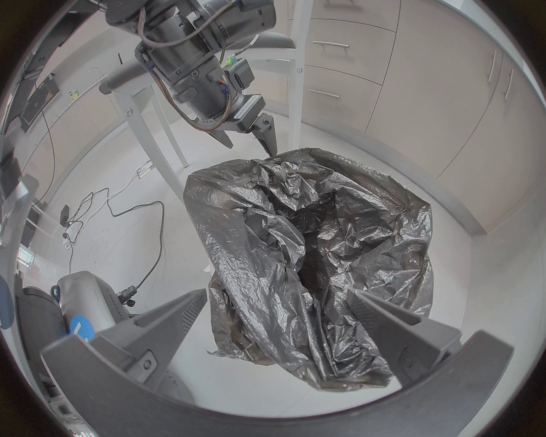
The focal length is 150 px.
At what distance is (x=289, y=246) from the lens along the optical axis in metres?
0.149

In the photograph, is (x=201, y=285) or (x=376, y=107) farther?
(x=376, y=107)

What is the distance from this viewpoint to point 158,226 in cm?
46.0

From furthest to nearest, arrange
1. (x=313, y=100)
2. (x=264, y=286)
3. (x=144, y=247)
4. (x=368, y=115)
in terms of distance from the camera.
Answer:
(x=313, y=100), (x=368, y=115), (x=144, y=247), (x=264, y=286)

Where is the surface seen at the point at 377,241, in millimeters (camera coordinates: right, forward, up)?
(112, 136, -24)

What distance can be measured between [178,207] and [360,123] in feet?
2.743

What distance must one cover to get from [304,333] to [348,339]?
0.033 metres

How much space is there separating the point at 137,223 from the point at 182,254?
29.5 centimetres

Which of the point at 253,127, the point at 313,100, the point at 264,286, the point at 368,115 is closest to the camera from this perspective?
the point at 264,286

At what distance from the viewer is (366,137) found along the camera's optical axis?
56.8 cm

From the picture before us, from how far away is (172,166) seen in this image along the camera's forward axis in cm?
62.4

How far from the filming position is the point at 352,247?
149 millimetres

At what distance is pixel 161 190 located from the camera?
547 millimetres

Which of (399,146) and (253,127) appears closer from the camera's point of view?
(253,127)

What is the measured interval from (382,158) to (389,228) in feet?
2.280

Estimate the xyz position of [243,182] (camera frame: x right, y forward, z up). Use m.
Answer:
(-0.038, 0.183, 0.046)

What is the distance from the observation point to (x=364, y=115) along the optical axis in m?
0.486

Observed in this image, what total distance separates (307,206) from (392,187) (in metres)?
0.105

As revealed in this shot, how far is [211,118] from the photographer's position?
14.1 cm

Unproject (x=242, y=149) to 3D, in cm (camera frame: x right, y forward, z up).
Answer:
(-14.4, 65.1, 32.6)

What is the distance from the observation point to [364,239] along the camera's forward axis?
0.142 metres

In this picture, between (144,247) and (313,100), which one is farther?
(313,100)

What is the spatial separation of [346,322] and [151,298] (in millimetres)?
522
